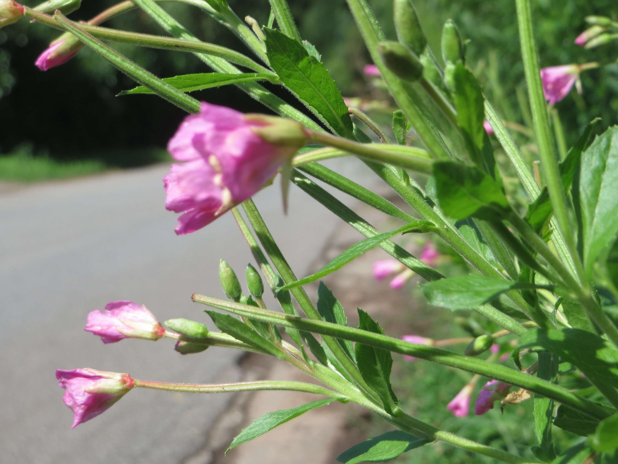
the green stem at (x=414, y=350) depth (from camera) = 4.6 in
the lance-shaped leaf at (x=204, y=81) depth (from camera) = 5.4 in
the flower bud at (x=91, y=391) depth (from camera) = 6.0 in
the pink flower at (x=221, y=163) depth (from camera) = 3.9 in
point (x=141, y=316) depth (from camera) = 6.0 in
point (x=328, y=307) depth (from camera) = 6.1 in
